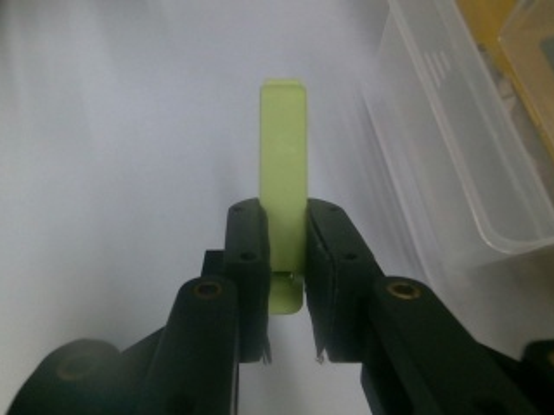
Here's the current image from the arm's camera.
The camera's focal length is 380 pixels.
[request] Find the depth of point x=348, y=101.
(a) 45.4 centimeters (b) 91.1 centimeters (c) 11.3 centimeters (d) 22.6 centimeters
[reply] (d) 22.6 centimeters
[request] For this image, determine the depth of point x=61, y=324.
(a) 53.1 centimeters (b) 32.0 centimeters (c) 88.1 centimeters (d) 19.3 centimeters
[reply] (d) 19.3 centimeters
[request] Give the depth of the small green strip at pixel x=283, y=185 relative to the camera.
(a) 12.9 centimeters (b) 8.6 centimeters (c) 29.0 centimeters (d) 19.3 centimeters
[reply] (b) 8.6 centimeters
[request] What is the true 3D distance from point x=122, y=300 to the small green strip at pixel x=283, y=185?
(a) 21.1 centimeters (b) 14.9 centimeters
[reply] (b) 14.9 centimeters
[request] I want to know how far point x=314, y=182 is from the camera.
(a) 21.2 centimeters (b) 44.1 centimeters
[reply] (a) 21.2 centimeters
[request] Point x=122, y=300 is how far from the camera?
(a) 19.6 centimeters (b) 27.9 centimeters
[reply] (a) 19.6 centimeters
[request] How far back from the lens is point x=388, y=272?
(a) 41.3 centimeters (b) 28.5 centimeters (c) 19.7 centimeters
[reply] (c) 19.7 centimeters
